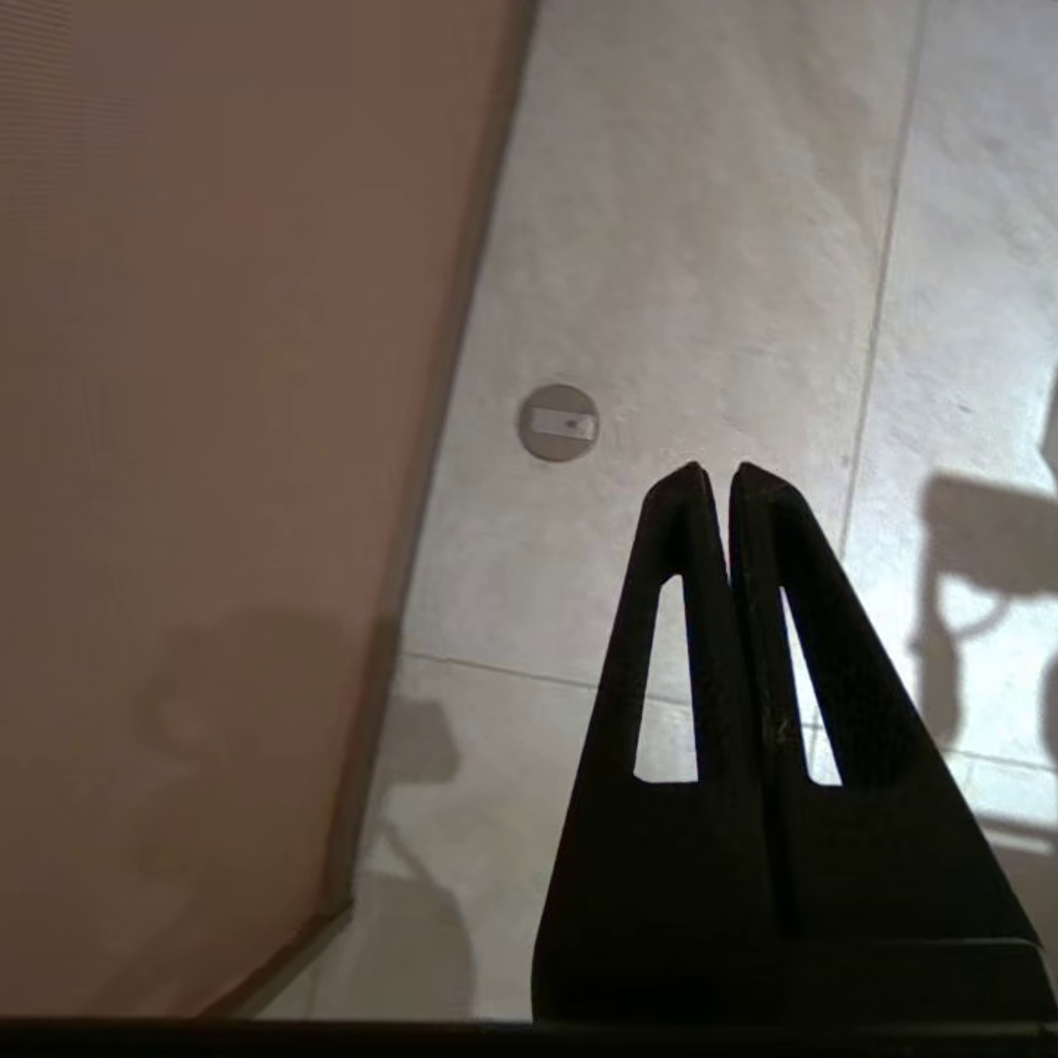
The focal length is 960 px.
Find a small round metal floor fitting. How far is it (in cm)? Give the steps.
Pixel: (559, 420)
Endpoints: (517, 423), (598, 423)
Size in pixels = 598 - 517 = 81 px
Actual size ≈ 5.9 cm
Distance = focal length · actual size / size in pixels = 960 · 5.9 / 81 = 69.9 cm
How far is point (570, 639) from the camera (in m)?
0.682
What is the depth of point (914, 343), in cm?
72.3
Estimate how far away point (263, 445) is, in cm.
40.9
